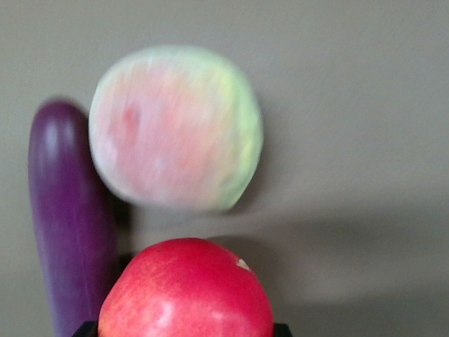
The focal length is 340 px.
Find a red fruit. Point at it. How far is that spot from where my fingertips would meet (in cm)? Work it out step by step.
Where the fingertips would meet: at (188, 334), depth ~ 16.4 cm
Red fruit: at (187, 328), depth ~ 12.0 cm
Forward = object depth - fingertip depth = 12.0 - 16.4 = -4.4 cm
Right of the fingertips ~ 0.3 cm
Down from the fingertips ~ -1.8 cm
Straight-line distance = sqrt(forward**2 + right**2 + down**2) = sqrt((-4.4)**2 + 0.3**2 + (-1.8)**2) = 4.8 cm
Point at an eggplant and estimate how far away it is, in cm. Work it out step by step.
Location: (71, 200)
Edge pixels: (33, 226), (114, 215)
Apparent size = sqrt((114 - 33)**2 + (226 - 215)**2) = 82 px
Real size ~ 4.1 cm
Distance from the camera = focal length * real size / apparent size = 340 * 4.1 / 82 = 17.0 cm
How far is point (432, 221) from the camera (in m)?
0.18
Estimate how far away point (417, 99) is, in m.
0.17
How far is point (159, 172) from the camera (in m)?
0.14
